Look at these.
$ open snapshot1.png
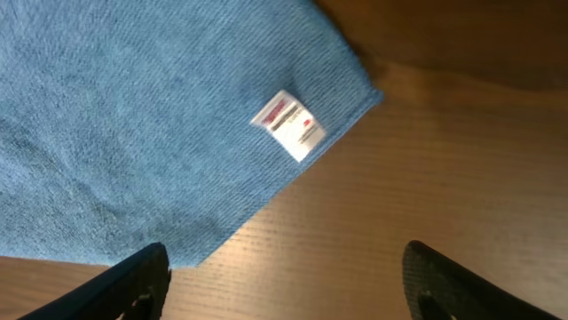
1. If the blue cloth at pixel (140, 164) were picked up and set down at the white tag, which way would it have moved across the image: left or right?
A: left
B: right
B
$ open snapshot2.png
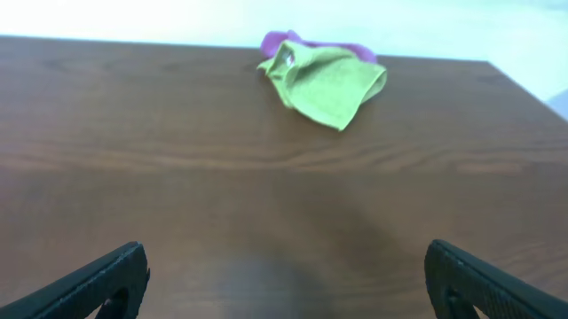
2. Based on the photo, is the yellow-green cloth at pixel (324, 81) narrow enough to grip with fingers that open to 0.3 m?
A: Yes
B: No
A
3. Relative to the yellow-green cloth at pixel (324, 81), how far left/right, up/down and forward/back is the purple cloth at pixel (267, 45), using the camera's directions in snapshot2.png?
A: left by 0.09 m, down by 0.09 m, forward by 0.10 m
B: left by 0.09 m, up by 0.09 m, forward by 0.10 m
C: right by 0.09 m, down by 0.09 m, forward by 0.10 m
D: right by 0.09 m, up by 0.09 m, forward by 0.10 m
B
